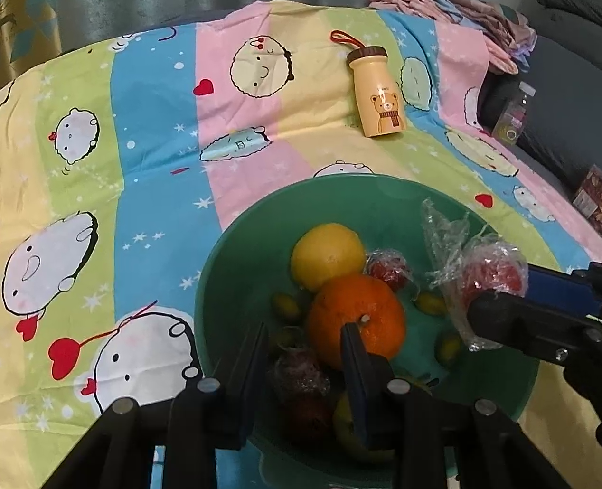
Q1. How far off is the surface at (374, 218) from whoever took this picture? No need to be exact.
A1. The camera is separated from the surface at (374, 218) by 0.23 metres.

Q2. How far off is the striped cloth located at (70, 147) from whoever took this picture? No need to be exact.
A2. The camera is separated from the striped cloth located at (70, 147) by 0.29 metres.

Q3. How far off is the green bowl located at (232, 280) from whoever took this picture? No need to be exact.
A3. The camera is separated from the green bowl located at (232, 280) by 0.18 metres.

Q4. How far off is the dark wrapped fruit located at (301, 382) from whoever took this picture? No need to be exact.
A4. The camera is separated from the dark wrapped fruit located at (301, 382) by 0.16 metres.

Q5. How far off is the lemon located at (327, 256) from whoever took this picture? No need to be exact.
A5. The camera is separated from the lemon located at (327, 256) by 0.21 metres.

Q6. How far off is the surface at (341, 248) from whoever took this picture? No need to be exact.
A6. The camera is separated from the surface at (341, 248) by 0.21 metres.

